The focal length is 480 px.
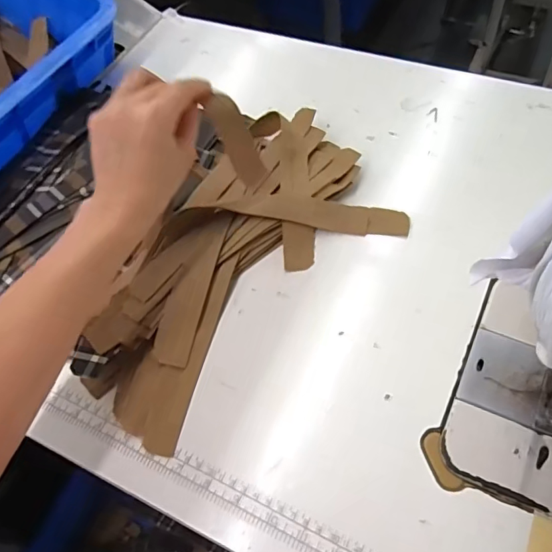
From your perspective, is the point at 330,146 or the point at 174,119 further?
the point at 330,146

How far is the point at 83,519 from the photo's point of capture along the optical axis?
102.1cm

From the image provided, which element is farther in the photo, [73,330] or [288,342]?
[288,342]

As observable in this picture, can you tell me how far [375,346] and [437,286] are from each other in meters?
0.079

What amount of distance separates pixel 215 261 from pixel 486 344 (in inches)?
9.26

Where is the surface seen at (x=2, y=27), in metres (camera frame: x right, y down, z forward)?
(-0.355, -0.323, 0.670)

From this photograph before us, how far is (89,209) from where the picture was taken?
35.9 cm

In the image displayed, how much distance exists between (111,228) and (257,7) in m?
1.431

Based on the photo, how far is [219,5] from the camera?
1594 millimetres

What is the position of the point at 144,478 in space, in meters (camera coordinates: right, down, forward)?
(-0.096, 0.148, 0.354)

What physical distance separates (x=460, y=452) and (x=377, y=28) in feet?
6.807

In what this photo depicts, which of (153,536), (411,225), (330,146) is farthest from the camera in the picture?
(153,536)

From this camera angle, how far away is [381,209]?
448mm

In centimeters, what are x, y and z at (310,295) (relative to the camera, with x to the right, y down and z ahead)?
(3.1, 1.7, 41.7)

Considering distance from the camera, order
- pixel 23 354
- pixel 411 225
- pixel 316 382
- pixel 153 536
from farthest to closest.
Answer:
pixel 153 536
pixel 411 225
pixel 316 382
pixel 23 354

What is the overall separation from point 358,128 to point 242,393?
30.9 cm

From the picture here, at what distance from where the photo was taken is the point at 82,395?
39.9 centimetres

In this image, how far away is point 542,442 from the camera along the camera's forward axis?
32.1 centimetres

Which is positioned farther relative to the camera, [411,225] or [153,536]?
[153,536]

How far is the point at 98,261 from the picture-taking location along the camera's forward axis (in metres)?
0.343

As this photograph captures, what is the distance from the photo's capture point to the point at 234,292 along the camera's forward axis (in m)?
0.427

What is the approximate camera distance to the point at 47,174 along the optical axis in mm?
509

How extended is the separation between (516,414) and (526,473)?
0.040m
